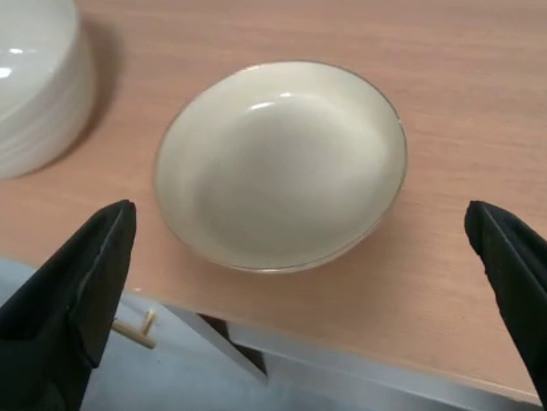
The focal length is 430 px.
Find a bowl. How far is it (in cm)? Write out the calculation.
Location: (280, 159)
Edge pixels: (156, 167), (406, 167)
Size in the image = 406 − 156 = 250 px
Real size ≈ 14.2 cm
Depth = focal length × real size / size in the image = 430 × 14.2 / 250 = 24.4 cm
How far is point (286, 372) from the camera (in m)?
0.82
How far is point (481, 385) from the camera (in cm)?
18.5
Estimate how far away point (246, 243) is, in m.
0.23
